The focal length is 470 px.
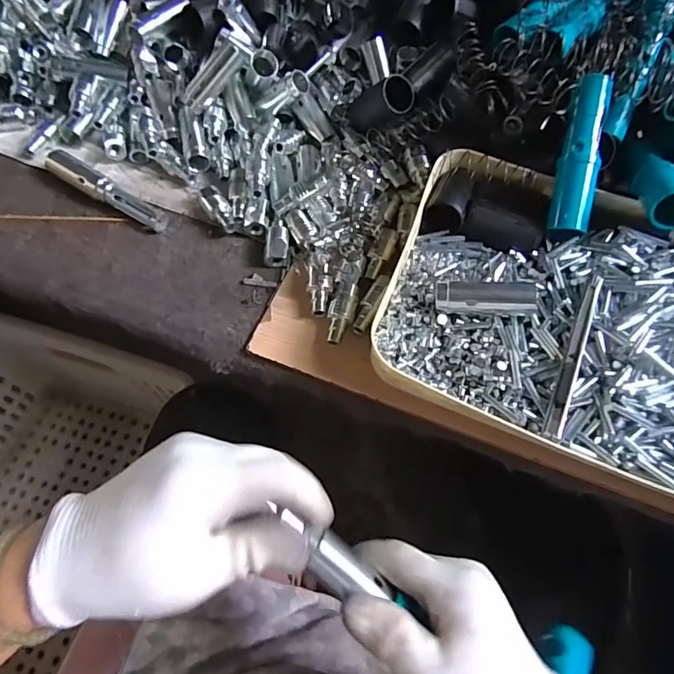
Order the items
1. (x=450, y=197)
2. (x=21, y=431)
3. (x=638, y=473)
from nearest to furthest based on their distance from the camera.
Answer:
(x=638, y=473)
(x=450, y=197)
(x=21, y=431)

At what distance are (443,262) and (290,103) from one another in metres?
0.229

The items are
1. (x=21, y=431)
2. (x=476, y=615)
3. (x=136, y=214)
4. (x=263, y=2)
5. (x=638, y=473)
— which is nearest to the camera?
(x=476, y=615)

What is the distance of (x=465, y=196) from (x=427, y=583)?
285 mm

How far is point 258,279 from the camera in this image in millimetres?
401

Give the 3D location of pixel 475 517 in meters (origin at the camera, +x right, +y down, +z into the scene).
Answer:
(0.215, 0.276, 0.720)

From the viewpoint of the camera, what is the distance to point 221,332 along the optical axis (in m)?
0.380

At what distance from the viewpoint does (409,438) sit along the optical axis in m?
0.822

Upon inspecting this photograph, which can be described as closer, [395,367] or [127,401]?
[395,367]

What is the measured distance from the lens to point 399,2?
0.450 m

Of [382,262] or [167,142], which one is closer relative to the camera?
[382,262]

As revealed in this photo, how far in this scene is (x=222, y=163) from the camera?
0.447 m

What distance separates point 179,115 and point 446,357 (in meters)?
0.359

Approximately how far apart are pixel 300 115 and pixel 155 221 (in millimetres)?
180

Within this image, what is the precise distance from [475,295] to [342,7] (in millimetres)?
374

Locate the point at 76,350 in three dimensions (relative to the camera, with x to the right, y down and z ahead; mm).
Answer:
(-475, 24, 875)

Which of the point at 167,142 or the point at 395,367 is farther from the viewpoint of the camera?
the point at 167,142

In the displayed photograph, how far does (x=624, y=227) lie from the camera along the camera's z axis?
14.21 inches

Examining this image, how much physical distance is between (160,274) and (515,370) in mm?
297

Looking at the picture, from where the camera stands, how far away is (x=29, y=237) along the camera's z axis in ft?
1.374

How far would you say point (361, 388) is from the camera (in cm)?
35.7

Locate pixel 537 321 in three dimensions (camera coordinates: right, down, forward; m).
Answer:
(0.146, -0.012, 0.336)

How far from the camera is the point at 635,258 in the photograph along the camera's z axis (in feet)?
1.126
